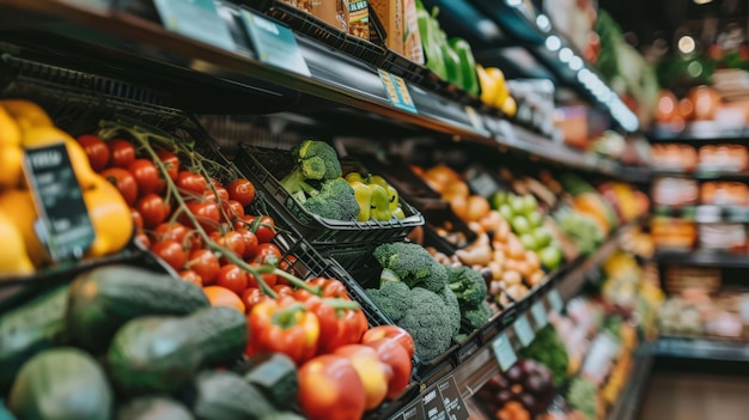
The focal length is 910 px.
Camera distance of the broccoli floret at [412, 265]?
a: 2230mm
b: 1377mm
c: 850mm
b
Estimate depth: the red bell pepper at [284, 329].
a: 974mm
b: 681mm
a
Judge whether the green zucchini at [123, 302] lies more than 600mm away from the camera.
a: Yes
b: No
a
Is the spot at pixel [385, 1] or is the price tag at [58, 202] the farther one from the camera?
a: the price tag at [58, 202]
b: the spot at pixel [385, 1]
b
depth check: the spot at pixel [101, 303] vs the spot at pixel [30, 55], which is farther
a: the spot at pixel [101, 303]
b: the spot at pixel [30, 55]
b
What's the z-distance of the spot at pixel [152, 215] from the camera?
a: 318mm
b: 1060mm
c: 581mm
b
